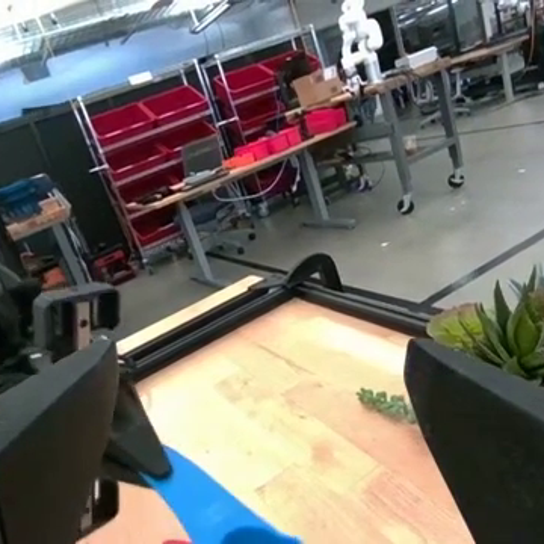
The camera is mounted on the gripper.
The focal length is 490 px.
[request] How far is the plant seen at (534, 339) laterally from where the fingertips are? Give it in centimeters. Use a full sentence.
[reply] To line the gripper up with the plant seen at (534, 339), it needs to move 20.2 centimeters to the right.
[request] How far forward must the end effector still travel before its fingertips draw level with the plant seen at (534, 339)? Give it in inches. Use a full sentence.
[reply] Along the gripper's pointing direction, the plant seen at (534, 339) lies ahead of the fingertips by 7.5 inches.
